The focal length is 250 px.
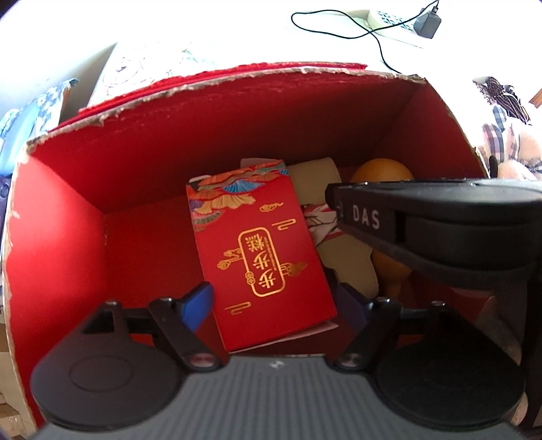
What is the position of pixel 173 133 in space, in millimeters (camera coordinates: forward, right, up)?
(145, -68, 59)

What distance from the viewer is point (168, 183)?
0.20 m

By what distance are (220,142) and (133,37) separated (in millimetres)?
423

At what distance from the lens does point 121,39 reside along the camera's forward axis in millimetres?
328

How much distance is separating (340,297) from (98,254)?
20.4 centimetres

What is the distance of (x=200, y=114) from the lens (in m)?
0.14

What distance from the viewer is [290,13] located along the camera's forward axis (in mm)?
382

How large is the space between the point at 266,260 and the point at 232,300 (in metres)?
0.04

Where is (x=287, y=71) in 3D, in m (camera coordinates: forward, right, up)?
(0.123, 0.005, 0.086)

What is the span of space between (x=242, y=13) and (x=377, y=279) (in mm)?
522

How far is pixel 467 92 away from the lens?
0.36 metres

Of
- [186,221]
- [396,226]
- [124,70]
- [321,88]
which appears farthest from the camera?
[124,70]

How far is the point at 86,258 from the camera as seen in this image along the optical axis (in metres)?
0.16

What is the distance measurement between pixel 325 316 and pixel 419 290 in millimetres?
106

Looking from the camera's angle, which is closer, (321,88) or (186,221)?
(321,88)

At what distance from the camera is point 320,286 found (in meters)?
0.17

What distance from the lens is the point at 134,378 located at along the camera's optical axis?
1.74 inches

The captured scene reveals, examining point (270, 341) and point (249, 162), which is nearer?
point (270, 341)

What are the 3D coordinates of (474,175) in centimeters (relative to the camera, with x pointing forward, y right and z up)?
(12.4, 12.6, 3.1)

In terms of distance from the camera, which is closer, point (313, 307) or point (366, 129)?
point (313, 307)

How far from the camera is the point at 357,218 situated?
0.291ft

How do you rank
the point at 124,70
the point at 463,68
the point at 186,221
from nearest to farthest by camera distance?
the point at 186,221 → the point at 124,70 → the point at 463,68

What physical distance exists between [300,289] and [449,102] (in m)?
0.42
